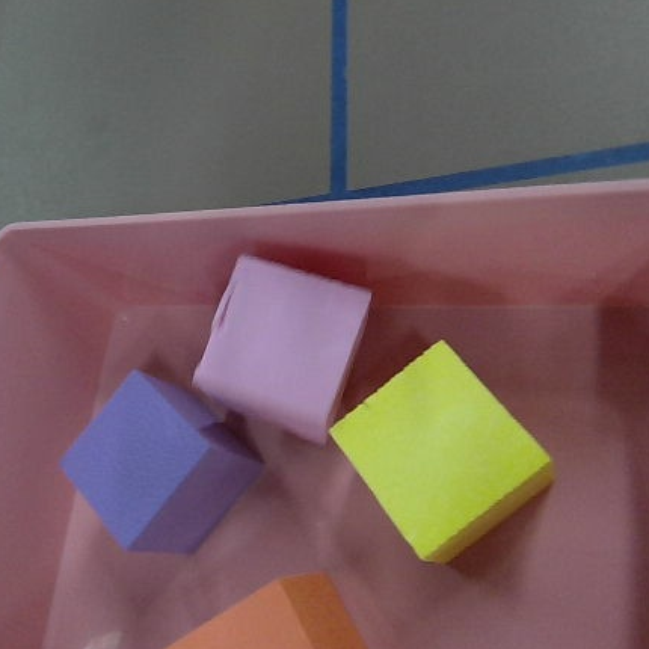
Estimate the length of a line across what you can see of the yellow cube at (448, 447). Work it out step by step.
Real size: about 6.0 cm
Edge pixels: (380, 502), (501, 406)
Size in pixels = sqrt((501 - 380)^2 + (502 - 406)^2) = 154 px
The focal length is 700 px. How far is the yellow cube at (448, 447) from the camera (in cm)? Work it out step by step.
Depth = focal length * real size / size in pixels = 700 * 6.0 / 154 = 27.3 cm
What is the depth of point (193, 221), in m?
0.306
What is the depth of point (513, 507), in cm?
29.2
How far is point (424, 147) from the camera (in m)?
0.389
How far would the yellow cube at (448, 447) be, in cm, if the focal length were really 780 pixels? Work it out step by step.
Depth = focal length * real size / size in pixels = 780 * 6.0 / 154 = 30.4 cm
